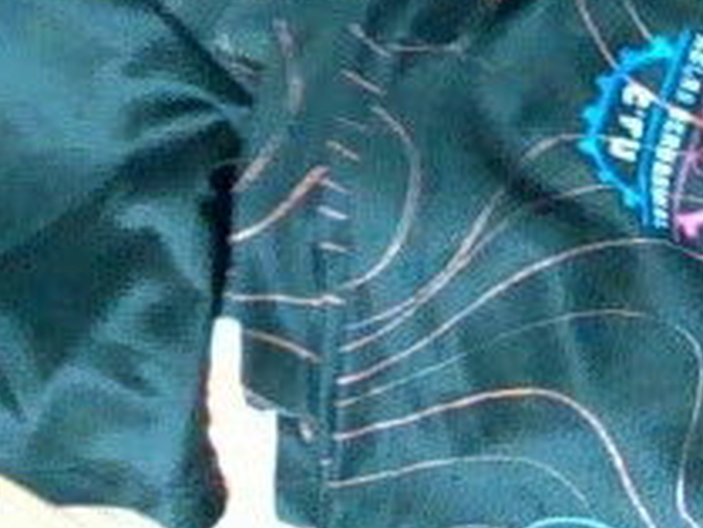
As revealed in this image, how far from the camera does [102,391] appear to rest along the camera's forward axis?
1.034 feet

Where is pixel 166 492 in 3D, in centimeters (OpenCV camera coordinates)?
(-5.2, 6.5, 31.5)

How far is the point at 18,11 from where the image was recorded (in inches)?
11.78

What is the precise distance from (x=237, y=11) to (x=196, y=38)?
14 mm

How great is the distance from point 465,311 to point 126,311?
10.2 cm

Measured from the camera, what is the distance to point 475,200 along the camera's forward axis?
251mm

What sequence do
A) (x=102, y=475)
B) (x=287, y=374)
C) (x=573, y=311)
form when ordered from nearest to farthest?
(x=573, y=311), (x=287, y=374), (x=102, y=475)

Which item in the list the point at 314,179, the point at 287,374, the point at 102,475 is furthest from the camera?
the point at 102,475

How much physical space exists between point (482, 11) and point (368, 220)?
5.6 centimetres

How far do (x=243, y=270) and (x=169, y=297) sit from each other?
2.6 centimetres

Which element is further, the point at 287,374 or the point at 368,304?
the point at 287,374

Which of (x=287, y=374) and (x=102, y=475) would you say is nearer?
(x=287, y=374)

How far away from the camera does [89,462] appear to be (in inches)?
12.81

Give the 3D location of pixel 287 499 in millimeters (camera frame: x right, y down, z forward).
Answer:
(-18, 68, 318)

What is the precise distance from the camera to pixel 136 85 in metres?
0.292

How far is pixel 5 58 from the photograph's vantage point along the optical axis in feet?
1.020

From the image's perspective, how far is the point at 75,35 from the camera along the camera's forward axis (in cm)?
29.5

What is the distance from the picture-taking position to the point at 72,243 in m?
0.318

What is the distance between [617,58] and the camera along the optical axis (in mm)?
233

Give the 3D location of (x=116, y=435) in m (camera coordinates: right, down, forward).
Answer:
(-0.067, 0.049, 0.316)

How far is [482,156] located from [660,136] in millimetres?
41

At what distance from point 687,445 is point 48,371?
0.183m
